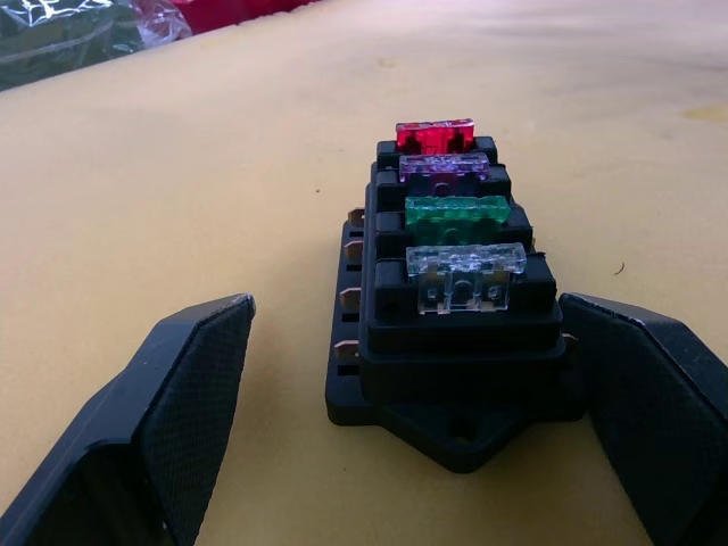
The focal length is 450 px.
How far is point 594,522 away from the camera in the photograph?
81mm

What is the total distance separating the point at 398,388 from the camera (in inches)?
3.43

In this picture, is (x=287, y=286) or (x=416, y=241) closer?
(x=416, y=241)

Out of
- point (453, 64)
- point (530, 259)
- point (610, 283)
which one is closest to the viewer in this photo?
point (530, 259)

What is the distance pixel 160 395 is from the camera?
0.201 feet

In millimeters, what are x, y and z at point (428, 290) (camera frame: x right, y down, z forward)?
(12, 4, 87)

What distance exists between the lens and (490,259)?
88 millimetres

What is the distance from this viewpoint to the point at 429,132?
0.13m

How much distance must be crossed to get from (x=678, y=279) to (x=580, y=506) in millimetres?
73

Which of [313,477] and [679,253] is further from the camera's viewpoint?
[679,253]

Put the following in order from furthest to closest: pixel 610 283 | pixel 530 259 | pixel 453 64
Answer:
pixel 453 64, pixel 610 283, pixel 530 259

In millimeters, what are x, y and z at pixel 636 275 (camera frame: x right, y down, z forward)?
(76, 1, 124)

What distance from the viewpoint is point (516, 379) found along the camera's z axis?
8.6 cm

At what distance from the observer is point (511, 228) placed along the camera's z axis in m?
0.10

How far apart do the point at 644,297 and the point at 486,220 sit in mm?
55

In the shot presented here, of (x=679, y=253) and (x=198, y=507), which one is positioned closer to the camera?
(x=198, y=507)

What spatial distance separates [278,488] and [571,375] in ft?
0.21

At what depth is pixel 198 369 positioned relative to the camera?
0.233 feet

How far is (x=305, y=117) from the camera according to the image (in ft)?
0.75

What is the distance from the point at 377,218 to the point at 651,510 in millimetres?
74

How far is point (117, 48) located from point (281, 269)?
0.36m

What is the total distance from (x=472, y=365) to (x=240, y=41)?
0.38m

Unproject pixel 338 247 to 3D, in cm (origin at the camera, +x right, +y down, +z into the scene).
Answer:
(-0.8, -0.8, 14.4)
